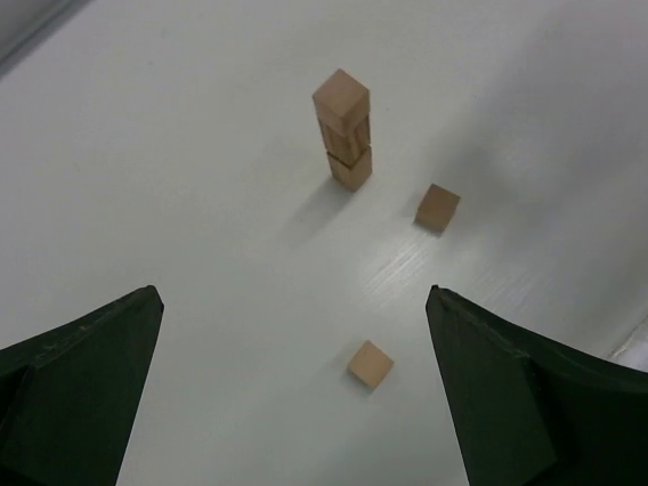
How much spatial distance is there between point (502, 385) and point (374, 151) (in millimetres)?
375

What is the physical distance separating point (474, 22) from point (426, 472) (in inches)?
17.26

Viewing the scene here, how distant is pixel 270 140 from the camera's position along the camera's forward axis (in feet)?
1.52

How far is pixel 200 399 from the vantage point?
41.2cm

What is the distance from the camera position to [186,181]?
0.46m

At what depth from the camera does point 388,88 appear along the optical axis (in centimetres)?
46.0

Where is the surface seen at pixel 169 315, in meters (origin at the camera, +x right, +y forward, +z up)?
(-0.151, 0.433, -0.071)

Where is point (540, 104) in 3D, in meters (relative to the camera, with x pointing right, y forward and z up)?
(0.211, 0.438, 0.135)

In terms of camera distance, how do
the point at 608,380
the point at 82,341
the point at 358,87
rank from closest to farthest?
the point at 608,380 < the point at 82,341 < the point at 358,87

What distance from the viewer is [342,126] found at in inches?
12.63

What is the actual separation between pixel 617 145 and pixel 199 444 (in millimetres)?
476

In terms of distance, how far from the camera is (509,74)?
0.45 meters

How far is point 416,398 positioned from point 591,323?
0.16 m

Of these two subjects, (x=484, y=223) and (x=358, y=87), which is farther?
(x=484, y=223)

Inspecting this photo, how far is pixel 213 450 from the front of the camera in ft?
1.31

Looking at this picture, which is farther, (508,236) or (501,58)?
(501,58)

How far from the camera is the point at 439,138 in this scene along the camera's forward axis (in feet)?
1.45

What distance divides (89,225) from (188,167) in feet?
0.40

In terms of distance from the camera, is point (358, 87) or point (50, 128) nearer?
point (358, 87)

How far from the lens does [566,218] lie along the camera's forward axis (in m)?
0.41

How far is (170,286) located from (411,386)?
247 mm

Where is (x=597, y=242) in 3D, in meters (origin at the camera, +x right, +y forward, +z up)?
(0.244, 0.403, 0.001)

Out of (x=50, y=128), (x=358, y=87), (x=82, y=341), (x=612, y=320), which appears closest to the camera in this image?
(x=82, y=341)
